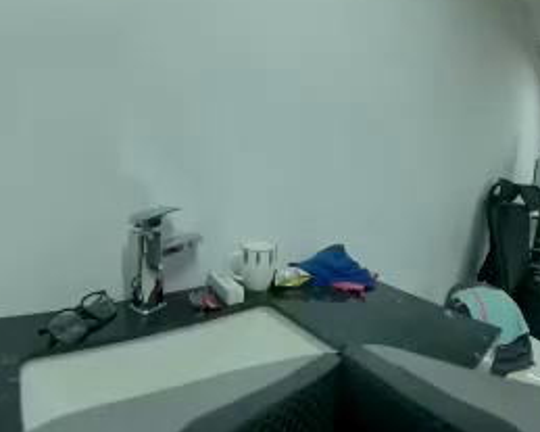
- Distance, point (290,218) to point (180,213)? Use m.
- ~0.290 m
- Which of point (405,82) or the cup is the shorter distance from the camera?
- I'd say the cup.
